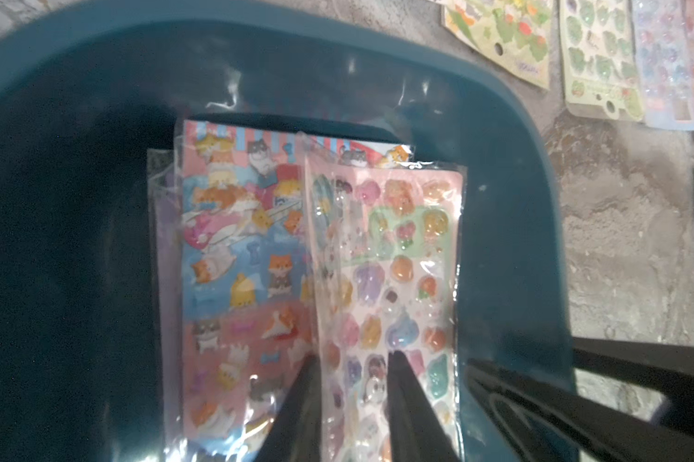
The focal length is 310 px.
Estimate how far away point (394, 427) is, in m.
0.08
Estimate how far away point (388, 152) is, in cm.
13.3
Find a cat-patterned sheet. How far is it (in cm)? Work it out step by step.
Position in the image: (247, 286)
Edge pixels: (182, 291), (312, 288)
Size in the image = √((312 - 182)² + (291 - 288)²) = 130 px
True size ≈ 4.0 cm
Distance = focal length · true size / size in the image = 310 · 4.0 / 130 = 9.5 cm
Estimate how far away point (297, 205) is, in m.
0.11
